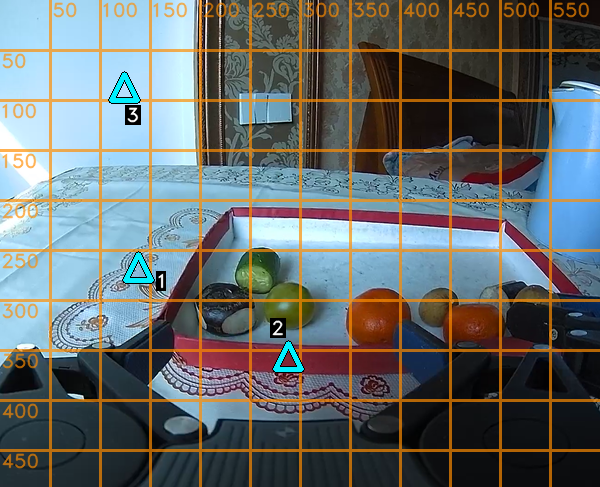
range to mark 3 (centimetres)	74.7
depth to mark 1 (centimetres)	30.7
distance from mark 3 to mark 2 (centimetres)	85.1
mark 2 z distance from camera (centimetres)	19.0
